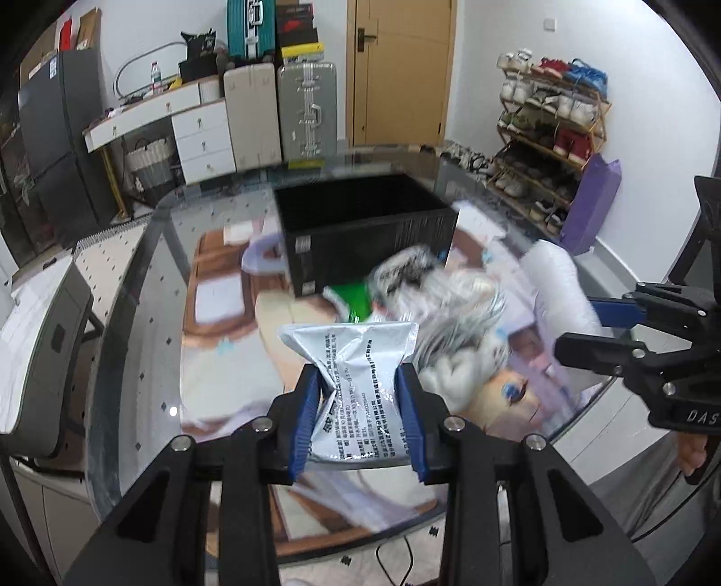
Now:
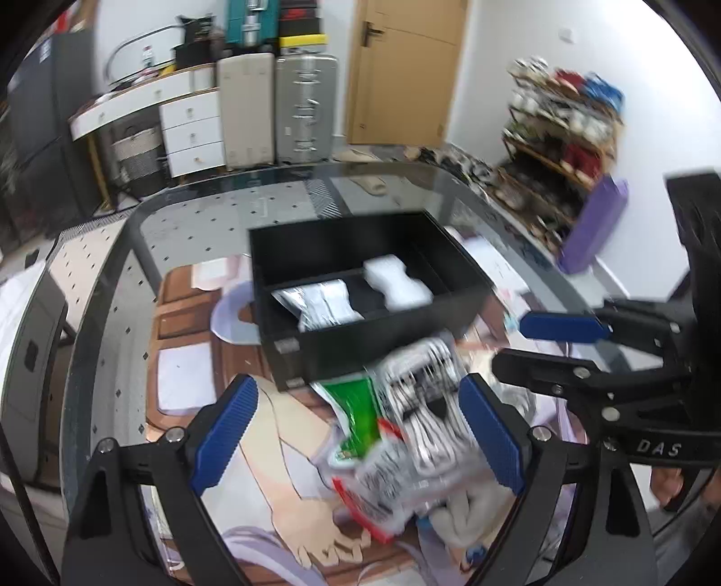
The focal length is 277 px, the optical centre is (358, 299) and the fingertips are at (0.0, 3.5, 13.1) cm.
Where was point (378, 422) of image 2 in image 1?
[371, 305]
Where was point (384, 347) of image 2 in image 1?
[377, 258]
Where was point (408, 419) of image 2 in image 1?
[392, 293]
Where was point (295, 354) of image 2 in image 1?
[308, 255]
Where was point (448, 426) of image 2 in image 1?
[421, 289]
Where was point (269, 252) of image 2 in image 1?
[289, 205]
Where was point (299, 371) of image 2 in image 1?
[311, 275]
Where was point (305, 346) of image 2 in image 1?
[315, 248]
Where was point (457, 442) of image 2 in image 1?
[428, 299]
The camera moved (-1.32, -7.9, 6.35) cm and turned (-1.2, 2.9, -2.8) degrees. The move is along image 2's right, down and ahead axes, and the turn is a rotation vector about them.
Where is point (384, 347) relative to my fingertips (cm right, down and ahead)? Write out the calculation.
Same point in image 1: (377, 258)
Lens distortion: small
Without the rotation = (377, 258) rotated by (1.2, -2.9, 2.8) degrees = (365, 253)
Parallax in y = 253 - 347 = -94 px
Pixels from centre = 253 - 299 = -46 px
Depth = (focal length * move down - pixels from centre * move ahead) / parallax = (277 * (-7.9) - (-46) * 6.35) / (-94) = (-2188.3 - (-292.1)) / (-94) = -1896.2 / (-94) = 20.2 cm
Right of the camera = (x - centre x) * depth / focal length = (384 - 358) * 20.2 / 277 = 1.9 cm
Down from the camera = (y - centre y) * depth / focal length = (347 - 299) * 20.2 / 277 = 3.5 cm
Offset = (right, down, depth) - fingertips = (1.9, 3.5, 20.2) - (0.0, 3.5, 13.1) = (1.9, 0.0, 7.1) cm
Between the fingers? no
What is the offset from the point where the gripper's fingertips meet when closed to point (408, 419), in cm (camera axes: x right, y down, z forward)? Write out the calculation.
Same point in image 1: (392, 293)
Lens distortion: too large to triangulate
Depth ≈ 14.8 cm
Right of the camera ≈ 2.9 cm
Down from the camera ≈ 6.9 cm
Offset = (right, down, depth) - fingertips = (2.9, 6.9, 14.8) - (0.0, 3.5, 13.1) = (2.9, 3.4, 1.7) cm
Between the fingers? no
